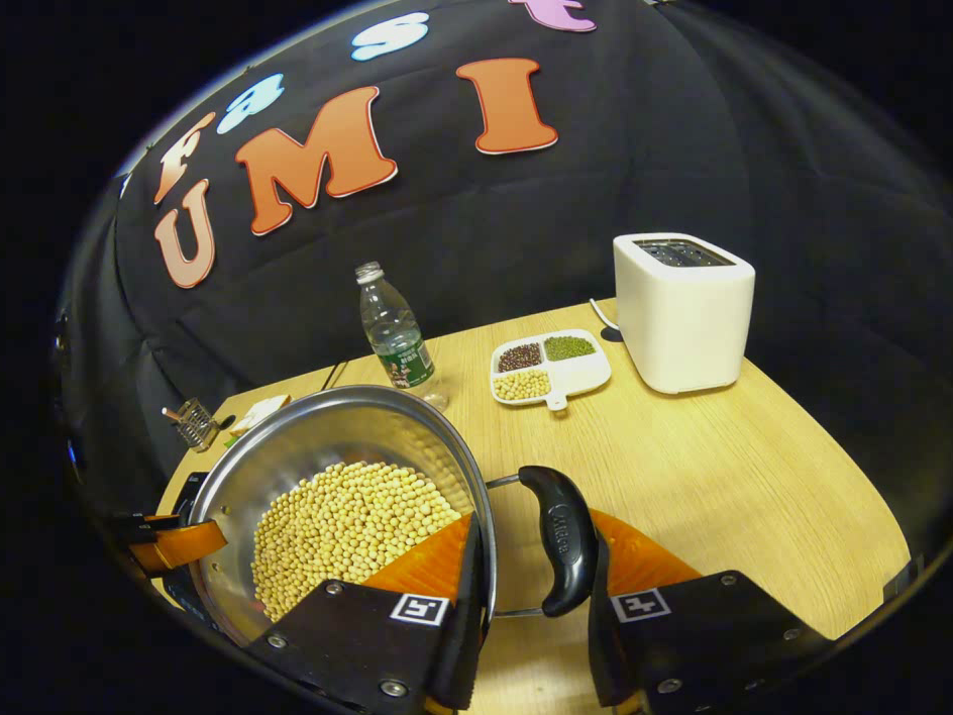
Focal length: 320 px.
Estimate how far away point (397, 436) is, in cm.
20.6
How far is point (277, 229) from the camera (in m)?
0.477
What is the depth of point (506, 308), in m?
0.711
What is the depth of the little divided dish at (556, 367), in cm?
42.2
